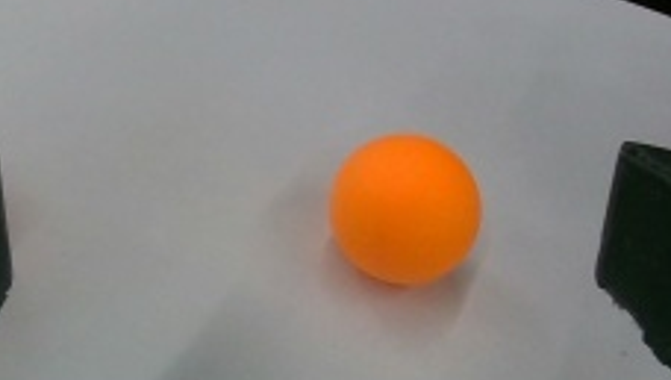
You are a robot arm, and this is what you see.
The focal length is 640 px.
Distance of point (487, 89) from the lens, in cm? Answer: 26.9 cm
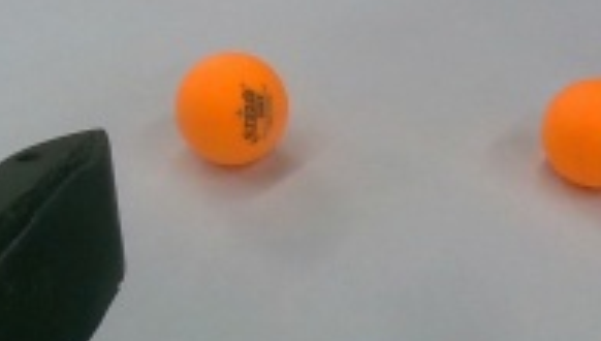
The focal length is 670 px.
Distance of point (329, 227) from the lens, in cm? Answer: 22.9 cm
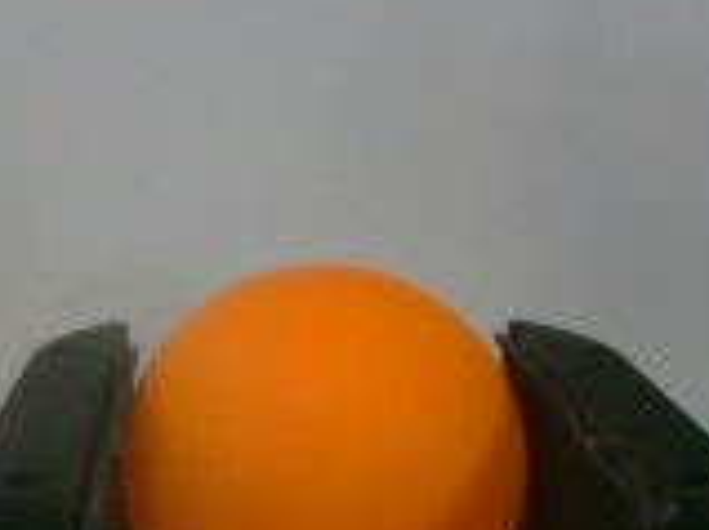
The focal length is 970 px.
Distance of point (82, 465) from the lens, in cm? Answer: 7.1 cm
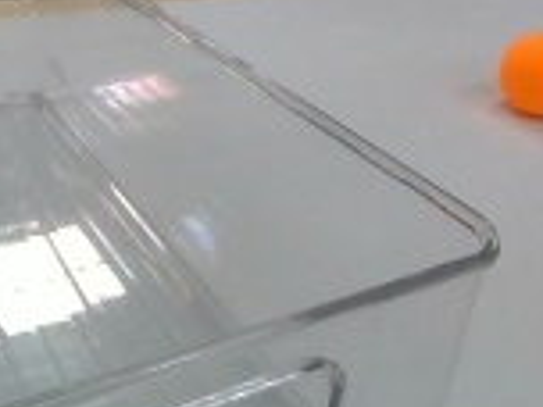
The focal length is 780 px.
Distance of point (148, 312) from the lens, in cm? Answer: 23.0 cm
